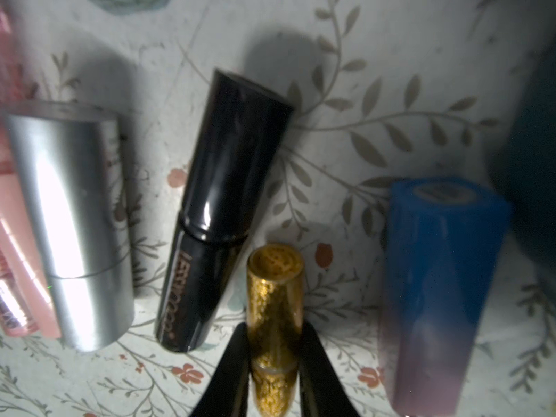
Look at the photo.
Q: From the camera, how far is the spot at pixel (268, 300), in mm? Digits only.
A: 68
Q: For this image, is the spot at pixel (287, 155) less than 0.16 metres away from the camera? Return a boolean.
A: True
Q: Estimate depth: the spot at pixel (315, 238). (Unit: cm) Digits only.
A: 7.7
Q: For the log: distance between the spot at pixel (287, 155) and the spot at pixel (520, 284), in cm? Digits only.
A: 8.2
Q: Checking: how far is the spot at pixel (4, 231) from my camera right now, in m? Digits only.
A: 0.073
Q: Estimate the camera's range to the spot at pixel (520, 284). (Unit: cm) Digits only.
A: 7.3
